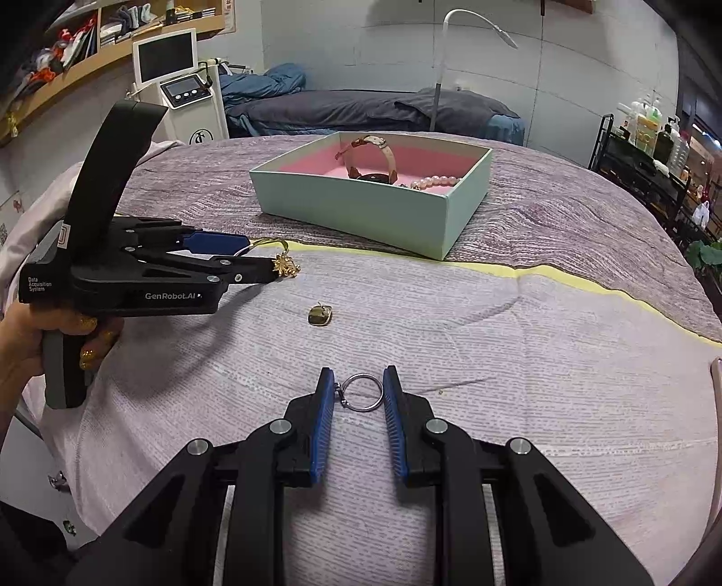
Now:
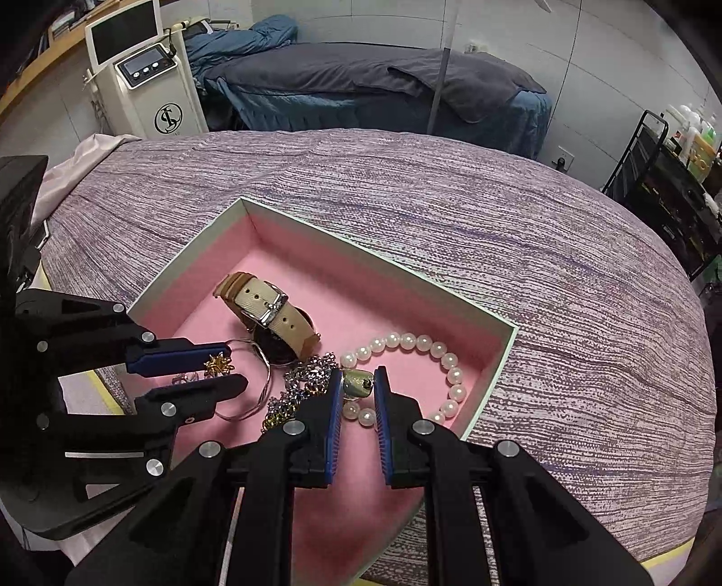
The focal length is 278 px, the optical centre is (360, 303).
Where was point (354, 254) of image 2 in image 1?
[412, 141]
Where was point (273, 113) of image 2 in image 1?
hidden
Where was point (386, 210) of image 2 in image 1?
hidden
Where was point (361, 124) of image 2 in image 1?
hidden
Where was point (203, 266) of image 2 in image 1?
[315, 160]
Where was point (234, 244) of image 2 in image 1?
[332, 157]
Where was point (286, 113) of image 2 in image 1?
hidden
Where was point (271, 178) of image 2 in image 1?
hidden
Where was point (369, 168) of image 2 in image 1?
hidden
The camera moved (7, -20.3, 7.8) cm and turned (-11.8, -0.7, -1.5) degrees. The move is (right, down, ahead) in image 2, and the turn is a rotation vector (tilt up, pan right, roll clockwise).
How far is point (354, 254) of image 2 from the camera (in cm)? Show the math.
Match in image 1: (412, 141)
Lens distortion: too large to triangulate
Estimated depth ≈ 14.5 cm
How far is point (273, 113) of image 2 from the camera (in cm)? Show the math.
Match in image 1: hidden, so can't triangulate
Estimated depth ≈ 87.5 cm
